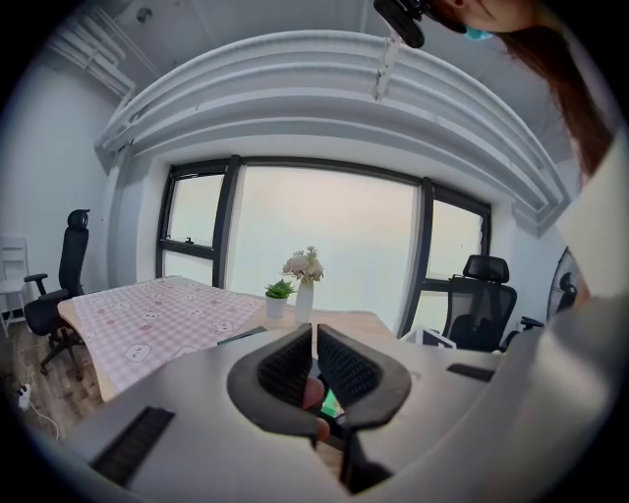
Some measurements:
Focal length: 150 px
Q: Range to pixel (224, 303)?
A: Estimated at 675 millimeters.
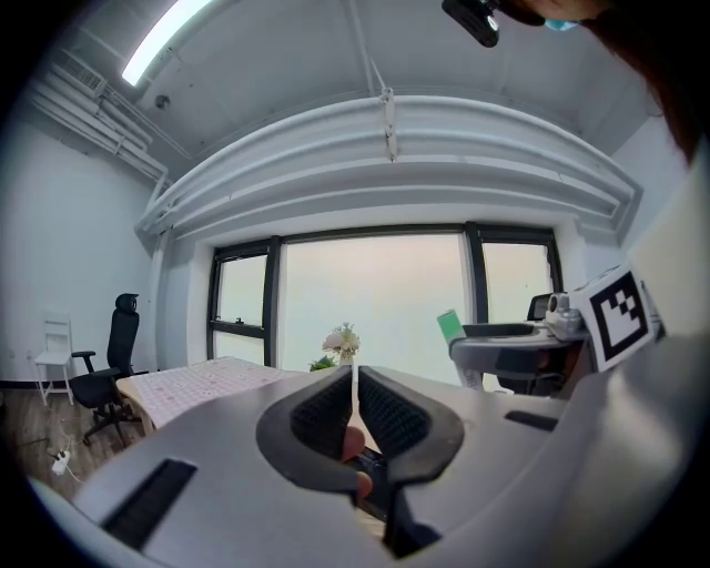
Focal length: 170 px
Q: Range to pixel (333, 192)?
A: Estimated at 1104 millimeters.
